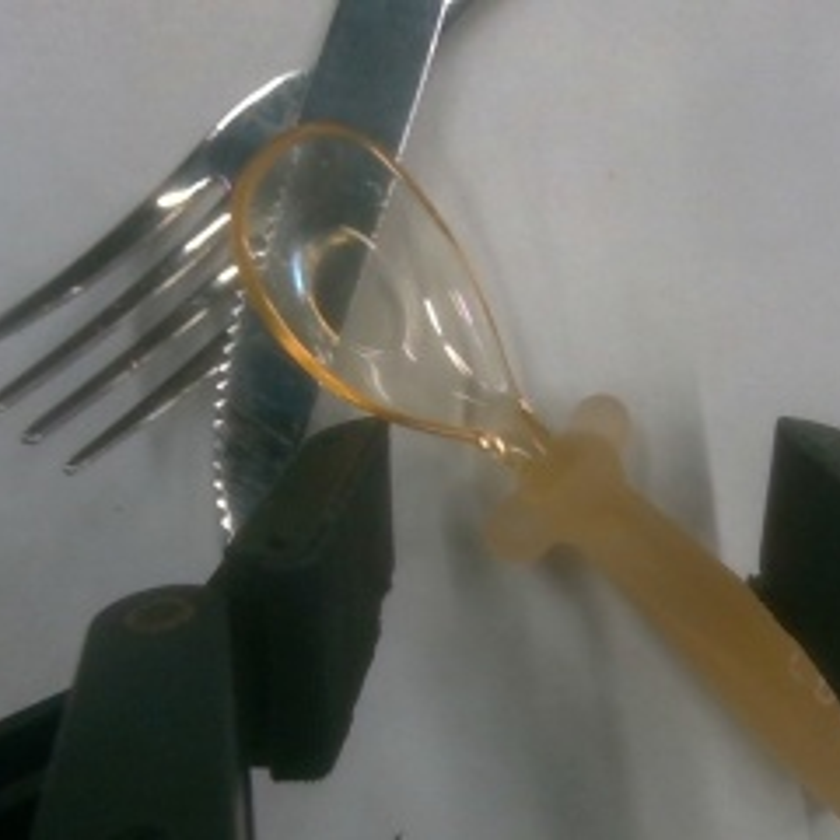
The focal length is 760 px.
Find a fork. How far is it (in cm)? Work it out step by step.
Position in the image: (173, 225)
Opposite edges: (127, 219), (227, 340)
Apparent span = √((227 − 127)² + (340 − 219)²) = 157 px
Physical span ≈ 2.2 cm
Distance = focal length × physical span ÷ apparent span = 760 × 2.2 ÷ 157 = 10.6 cm
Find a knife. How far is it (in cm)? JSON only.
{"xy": [372, 61], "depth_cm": 10.8}
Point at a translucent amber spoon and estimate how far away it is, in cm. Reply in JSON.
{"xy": [358, 274], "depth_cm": 10.9}
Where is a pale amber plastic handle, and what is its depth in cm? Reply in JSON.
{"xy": [575, 509], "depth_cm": 10.3}
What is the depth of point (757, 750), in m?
0.122
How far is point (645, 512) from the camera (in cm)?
10.6
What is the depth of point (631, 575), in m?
0.106
